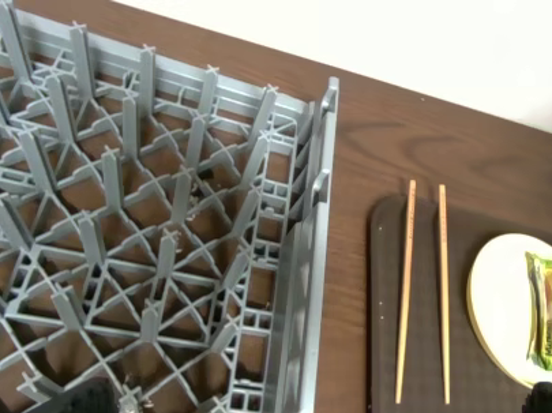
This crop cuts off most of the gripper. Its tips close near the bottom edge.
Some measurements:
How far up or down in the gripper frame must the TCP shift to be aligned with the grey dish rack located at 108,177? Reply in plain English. The up/down offset of the grey dish rack located at 108,177 from the tool axis, in the tool frame, is 30 millimeters down.
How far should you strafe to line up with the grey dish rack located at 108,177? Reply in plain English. About 164 millimeters to the left.
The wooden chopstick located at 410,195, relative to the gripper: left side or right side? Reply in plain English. Right.
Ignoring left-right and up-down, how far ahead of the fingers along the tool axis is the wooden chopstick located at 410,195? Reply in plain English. Something like 402 millimeters.
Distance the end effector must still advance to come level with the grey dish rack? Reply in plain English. The grey dish rack is 255 millimeters ahead.
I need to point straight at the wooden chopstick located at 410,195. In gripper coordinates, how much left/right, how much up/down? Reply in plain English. Move 99 millimeters to the right and 96 millimeters down.
